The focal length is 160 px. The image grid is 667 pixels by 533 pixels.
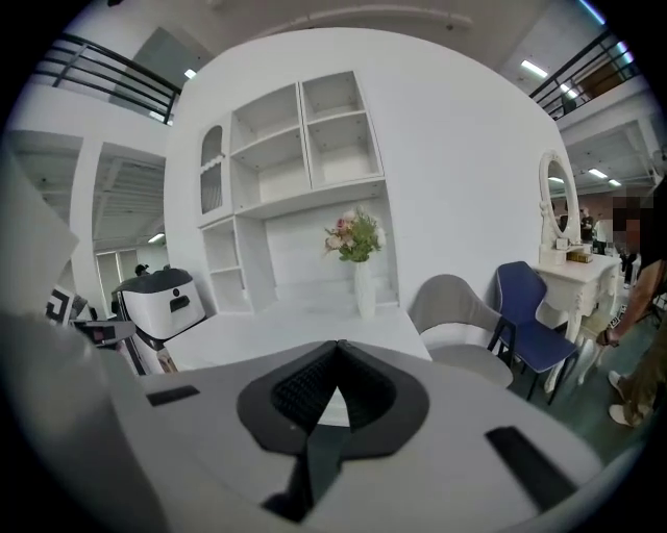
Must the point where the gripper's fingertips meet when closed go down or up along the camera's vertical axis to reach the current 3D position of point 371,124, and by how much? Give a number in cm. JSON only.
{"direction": "up", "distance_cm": 62.3}

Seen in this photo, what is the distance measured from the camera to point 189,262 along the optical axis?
1.071 metres

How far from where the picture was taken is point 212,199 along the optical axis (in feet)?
2.130

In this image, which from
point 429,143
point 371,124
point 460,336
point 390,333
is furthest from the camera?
point 460,336

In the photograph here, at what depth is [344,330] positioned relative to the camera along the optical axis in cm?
49.9

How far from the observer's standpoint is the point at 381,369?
6.8cm

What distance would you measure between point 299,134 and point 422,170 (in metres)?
0.641

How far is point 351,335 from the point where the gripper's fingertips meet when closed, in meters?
0.394

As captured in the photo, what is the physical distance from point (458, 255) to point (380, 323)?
62.7 cm

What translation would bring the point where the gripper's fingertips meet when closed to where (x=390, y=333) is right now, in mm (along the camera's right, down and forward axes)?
(168, 147, 332)

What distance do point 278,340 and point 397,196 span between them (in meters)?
0.841

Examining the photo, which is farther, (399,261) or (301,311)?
(301,311)

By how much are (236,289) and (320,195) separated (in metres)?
0.795

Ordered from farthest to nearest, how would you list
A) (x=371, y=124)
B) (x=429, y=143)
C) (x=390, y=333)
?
(x=429, y=143) > (x=371, y=124) > (x=390, y=333)

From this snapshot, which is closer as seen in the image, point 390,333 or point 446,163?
point 390,333

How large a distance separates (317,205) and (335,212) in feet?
0.336

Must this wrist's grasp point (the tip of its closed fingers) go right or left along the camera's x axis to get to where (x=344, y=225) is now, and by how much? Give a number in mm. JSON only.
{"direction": "right", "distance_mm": 30}

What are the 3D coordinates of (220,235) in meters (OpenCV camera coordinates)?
(-0.713, -0.192, 0.834)

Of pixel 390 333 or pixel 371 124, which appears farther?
pixel 371 124

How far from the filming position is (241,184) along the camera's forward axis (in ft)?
2.278

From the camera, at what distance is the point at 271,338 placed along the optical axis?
1.617 feet

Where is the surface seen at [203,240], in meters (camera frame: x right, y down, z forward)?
(-0.727, -0.142, 0.710)

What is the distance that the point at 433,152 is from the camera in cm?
66.7

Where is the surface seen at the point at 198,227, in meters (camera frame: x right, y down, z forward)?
(-0.758, -0.217, 0.692)

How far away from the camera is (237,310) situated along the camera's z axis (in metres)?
0.772

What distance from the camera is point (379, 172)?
1.728ft

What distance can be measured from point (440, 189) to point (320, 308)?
0.871m
